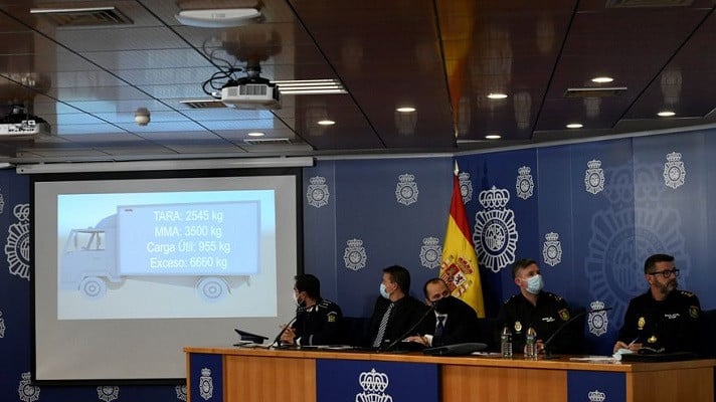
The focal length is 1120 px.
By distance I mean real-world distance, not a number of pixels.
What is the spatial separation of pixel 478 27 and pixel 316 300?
14.1ft

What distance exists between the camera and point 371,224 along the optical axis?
440 inches

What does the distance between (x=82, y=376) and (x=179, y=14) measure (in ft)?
22.7

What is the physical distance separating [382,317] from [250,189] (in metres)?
2.78

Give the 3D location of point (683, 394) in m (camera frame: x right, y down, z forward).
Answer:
(1.87, 1.11, 6.45)

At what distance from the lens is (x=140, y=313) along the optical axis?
11453 mm

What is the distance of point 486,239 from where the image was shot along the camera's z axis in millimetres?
10688

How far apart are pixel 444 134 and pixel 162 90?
2969 mm

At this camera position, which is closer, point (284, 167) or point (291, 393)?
point (291, 393)

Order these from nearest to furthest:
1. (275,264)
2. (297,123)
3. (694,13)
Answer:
(694,13)
(297,123)
(275,264)

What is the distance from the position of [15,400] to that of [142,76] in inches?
229

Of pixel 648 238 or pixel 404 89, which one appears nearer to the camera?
pixel 404 89

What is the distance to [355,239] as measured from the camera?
11.2 m

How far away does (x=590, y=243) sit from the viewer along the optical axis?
9.83 m

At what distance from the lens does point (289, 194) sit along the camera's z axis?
11.3m

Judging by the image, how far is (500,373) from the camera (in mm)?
7074

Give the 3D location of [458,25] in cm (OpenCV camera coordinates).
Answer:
(50, -88, 564)

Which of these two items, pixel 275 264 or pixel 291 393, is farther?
pixel 275 264

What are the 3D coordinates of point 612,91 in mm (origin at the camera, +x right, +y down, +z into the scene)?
(1711, -732, 7539)

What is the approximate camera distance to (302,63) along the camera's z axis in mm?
6609

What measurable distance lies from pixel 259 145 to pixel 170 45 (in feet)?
14.9

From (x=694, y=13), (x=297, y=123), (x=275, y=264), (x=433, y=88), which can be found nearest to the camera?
(x=694, y=13)

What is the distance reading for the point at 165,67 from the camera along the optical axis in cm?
679
